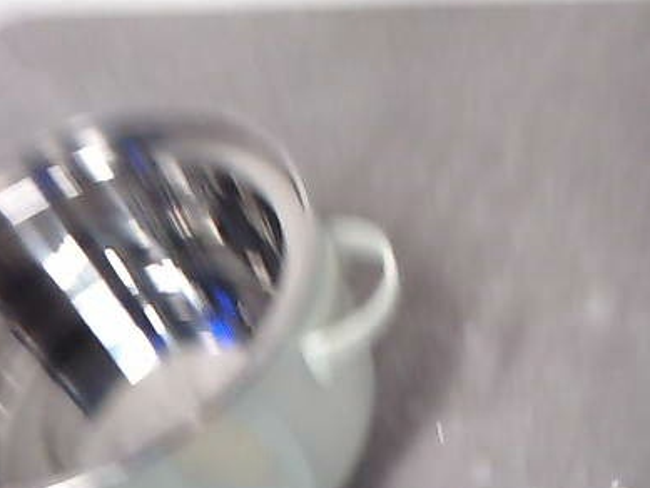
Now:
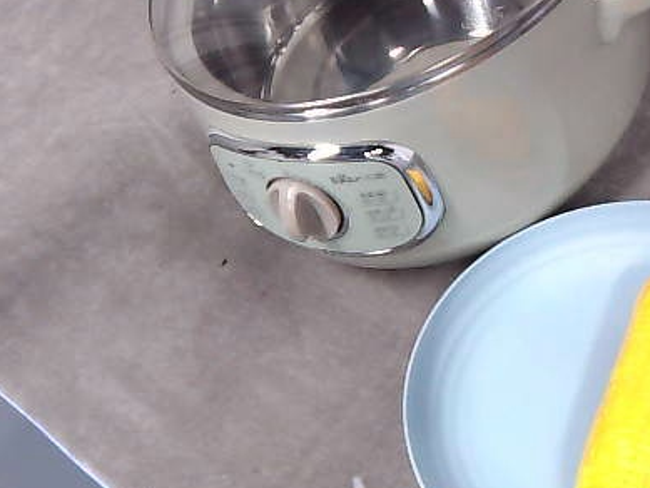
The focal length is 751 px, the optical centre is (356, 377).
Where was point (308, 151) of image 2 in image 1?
out of view
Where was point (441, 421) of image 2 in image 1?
out of view
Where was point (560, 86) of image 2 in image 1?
[283, 432]
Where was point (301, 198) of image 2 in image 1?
out of view
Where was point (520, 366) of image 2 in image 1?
out of view
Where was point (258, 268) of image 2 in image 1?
out of view
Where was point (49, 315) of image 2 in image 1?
out of view
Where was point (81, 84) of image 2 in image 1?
out of view
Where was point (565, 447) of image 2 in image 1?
out of view
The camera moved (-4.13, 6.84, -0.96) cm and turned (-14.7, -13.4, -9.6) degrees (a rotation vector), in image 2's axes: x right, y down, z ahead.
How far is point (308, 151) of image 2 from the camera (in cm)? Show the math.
Match in image 1: out of view, so can't triangulate
Depth ≈ 33.2 cm
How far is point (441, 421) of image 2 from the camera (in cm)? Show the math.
Match in image 1: out of view, so can't triangulate
Depth ≈ 37.3 cm
